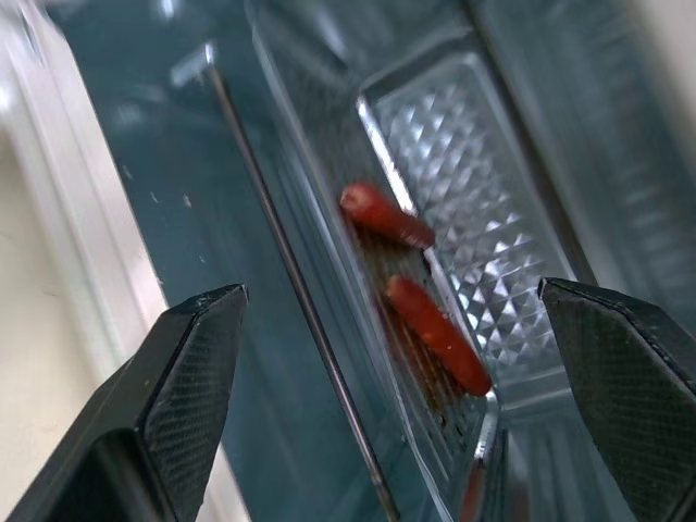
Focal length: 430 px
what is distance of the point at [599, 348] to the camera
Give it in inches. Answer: 3
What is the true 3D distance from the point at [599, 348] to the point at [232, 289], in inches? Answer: 3
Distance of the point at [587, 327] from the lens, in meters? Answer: 0.08
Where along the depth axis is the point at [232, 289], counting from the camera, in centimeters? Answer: 10
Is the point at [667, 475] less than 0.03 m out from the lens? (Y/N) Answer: N
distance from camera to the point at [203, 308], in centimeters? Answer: 8
